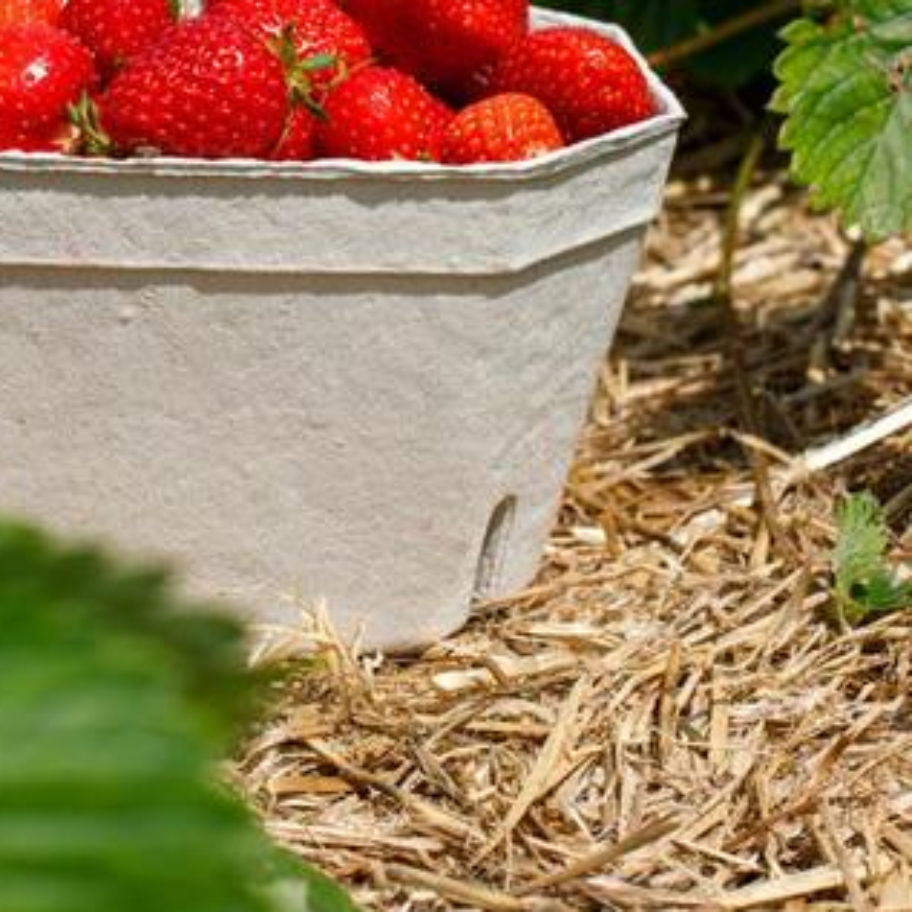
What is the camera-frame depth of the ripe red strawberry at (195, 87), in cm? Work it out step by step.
Opposite edges: (97, 98), (291, 100)
True size across the line of sight ~ 3.4 cm
Size in the image = sqrt((291 - 97)**2 + (100 - 98)**2) = 194 px
Focal length ~ 4600 px
Distance = focal length * true size / size in the image = 4600 * 3.4 / 194 = 80.6 cm
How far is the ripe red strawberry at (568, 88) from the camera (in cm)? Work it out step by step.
Opposite edges: (527, 34), (645, 120)
True size across the line of sight ~ 2.7 cm
Size in the image = sqrt((645 - 527)**2 + (120 - 34)**2) = 146 px
Distance = focal length * true size / size in the image = 4600 * 2.7 / 146 = 85.1 cm
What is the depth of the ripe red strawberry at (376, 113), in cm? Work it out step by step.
Opposite edges: (320, 116), (452, 116)
True size across the line of sight ~ 2.4 cm
Size in the image = 452 - 320 = 132 px
Distance = focal length * true size / size in the image = 4600 * 2.4 / 132 = 83.6 cm
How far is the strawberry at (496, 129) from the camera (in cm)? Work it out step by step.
Opposite edges: (443, 145), (563, 137)
True size across the line of sight ~ 2.2 cm
Size in the image = sqrt((563 - 443)**2 + (145 - 137)**2) = 120 px
Distance = focal length * true size / size in the image = 4600 * 2.2 / 120 = 84.3 cm
